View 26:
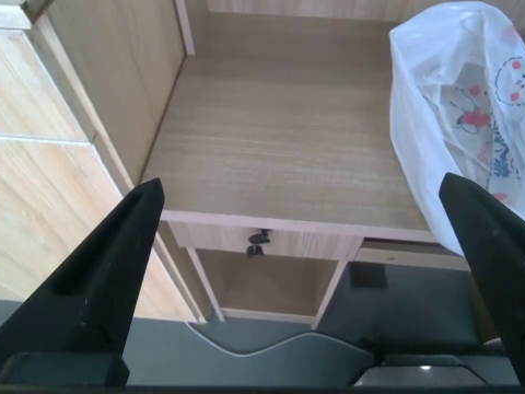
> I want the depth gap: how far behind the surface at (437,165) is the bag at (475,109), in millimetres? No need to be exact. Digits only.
167
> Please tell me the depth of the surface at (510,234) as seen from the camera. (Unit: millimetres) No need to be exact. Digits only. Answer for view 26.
98
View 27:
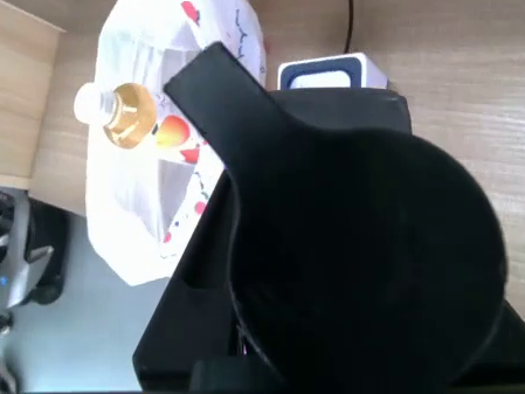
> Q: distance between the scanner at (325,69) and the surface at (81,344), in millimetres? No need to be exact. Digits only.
1716
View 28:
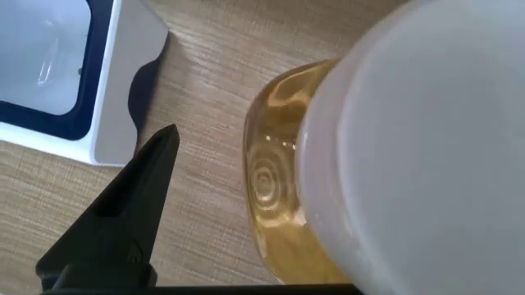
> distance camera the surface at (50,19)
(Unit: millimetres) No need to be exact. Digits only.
129
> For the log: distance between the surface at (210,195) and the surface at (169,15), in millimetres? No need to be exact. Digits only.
131
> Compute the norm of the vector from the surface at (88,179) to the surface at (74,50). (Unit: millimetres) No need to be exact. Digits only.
95
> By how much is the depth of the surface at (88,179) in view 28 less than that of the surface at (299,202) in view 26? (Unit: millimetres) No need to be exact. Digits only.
289
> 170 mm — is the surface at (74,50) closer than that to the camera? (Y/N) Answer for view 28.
Y
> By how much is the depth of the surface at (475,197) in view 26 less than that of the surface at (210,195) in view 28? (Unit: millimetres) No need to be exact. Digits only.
74
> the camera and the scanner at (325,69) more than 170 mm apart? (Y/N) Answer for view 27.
Y
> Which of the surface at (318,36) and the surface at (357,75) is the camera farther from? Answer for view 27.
surface at (318,36)
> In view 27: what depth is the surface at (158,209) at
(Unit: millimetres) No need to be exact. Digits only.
512
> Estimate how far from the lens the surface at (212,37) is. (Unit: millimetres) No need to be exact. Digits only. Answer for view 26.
678
